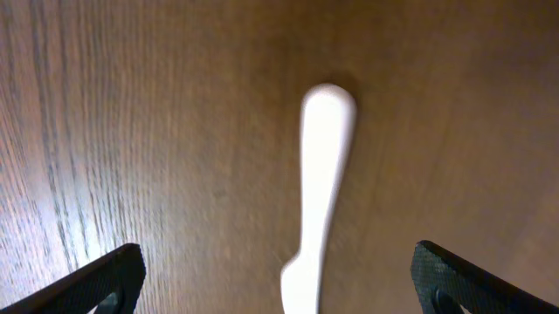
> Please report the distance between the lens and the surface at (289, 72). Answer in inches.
The surface at (289, 72) sits about 5.1 inches away.
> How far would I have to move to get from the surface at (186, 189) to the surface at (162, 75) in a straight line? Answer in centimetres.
Around 5.8 centimetres, point to point.
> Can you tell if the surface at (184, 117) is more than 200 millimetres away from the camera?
no
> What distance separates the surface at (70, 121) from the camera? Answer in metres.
The depth is 0.131 metres.
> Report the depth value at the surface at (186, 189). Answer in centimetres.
Maybe 14.7 centimetres.
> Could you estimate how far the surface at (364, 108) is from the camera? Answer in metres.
About 0.137 metres from the camera.
